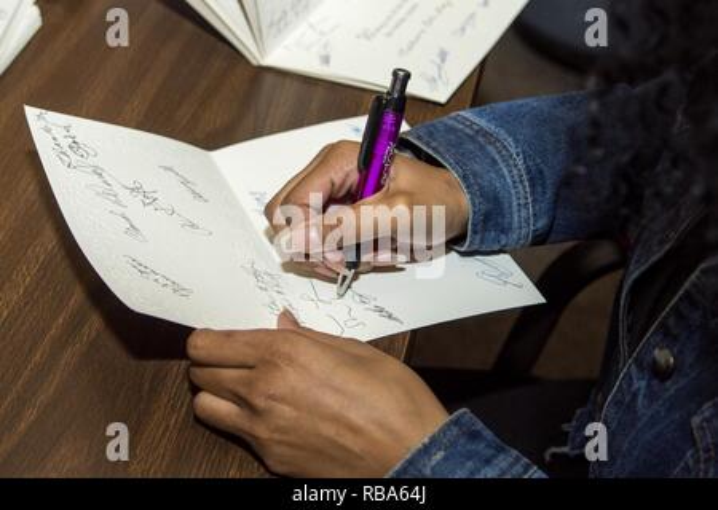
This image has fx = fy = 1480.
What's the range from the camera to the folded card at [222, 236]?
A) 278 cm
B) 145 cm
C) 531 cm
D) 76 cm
D
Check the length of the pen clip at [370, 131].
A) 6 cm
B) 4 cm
B
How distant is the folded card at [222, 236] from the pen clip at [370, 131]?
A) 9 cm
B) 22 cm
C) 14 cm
A
